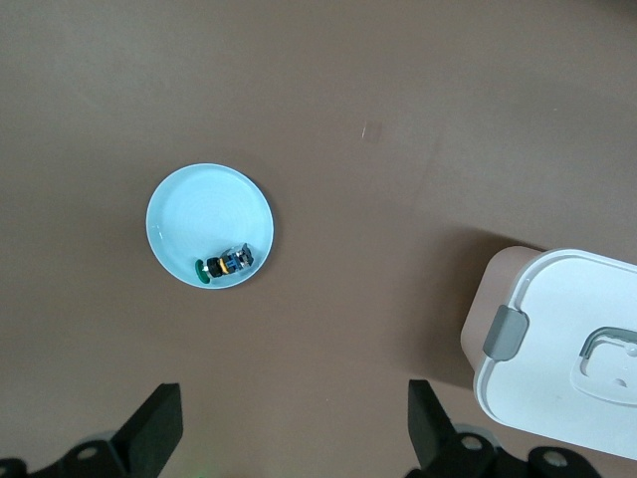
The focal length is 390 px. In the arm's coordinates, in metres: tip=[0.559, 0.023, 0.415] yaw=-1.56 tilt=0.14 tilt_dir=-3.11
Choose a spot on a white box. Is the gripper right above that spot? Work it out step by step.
White box: at (567, 358)
Where the gripper would land: (313, 222)
Error right in the image ≈ 0.299 m
Error up in the image ≈ -0.142 m
Image right, in the arm's axes = (cos(yaw), sin(yaw)) = (cos(-1.56), sin(-1.56)) = (0.011, -1.000)
Image up, in the arm's axes = (-sin(yaw), cos(yaw)) = (1.000, 0.011)
Move = error right × image right + error up × image up = 0.299 × (0.011, -1.000) + (-0.142) × (1.000, 0.011) = (-0.139, -0.301) m
Goal = tip + move = (0.559, 0.023) + (-0.139, -0.301) = (0.420, -0.278) m
Length of the move = √((-0.139)² + (-0.301)²) = 0.332 m
Lined up (within 0.02 m)? 0.332 ≥ 0.02, so no
